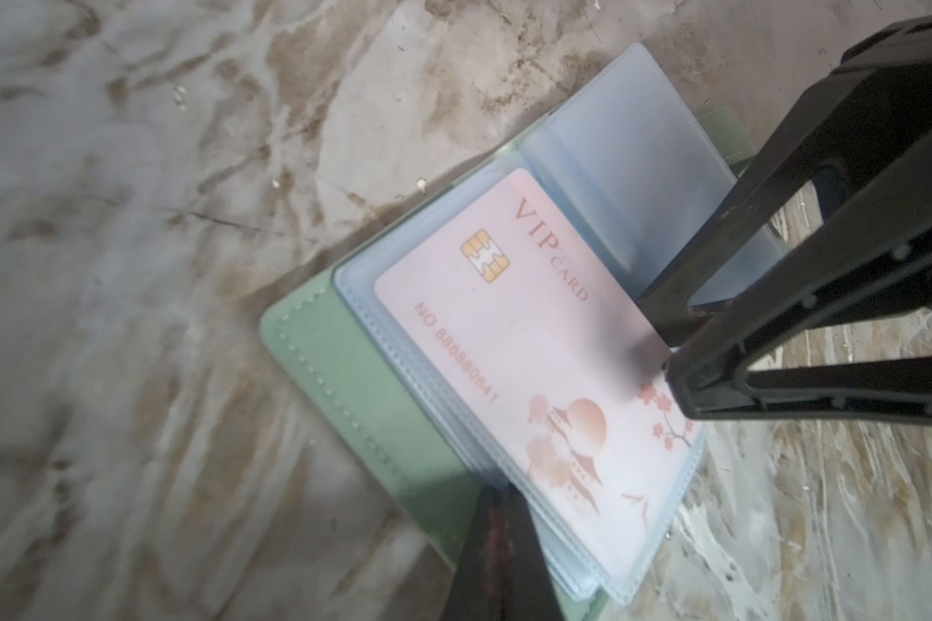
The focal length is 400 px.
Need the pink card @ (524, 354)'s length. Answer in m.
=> Roughly 0.089 metres
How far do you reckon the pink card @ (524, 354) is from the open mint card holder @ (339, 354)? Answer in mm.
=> Roughly 43 millimetres
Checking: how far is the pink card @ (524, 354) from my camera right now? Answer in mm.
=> Roughly 100 millimetres
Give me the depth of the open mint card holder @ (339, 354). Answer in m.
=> Roughly 0.090 metres
